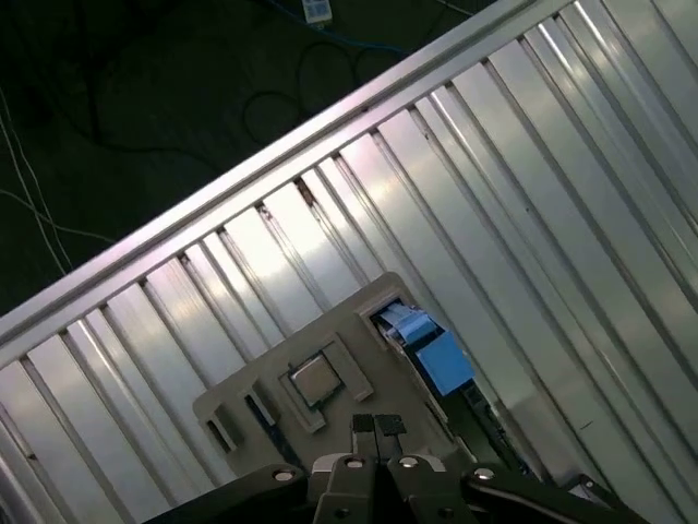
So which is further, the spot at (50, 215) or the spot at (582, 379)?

the spot at (50, 215)

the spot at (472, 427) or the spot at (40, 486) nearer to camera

the spot at (472, 427)

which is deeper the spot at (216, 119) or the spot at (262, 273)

the spot at (216, 119)

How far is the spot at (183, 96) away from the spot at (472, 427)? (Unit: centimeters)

125.2 centimetres

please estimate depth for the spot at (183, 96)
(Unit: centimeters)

121.0 centimetres

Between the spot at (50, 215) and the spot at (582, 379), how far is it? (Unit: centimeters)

133.5 centimetres

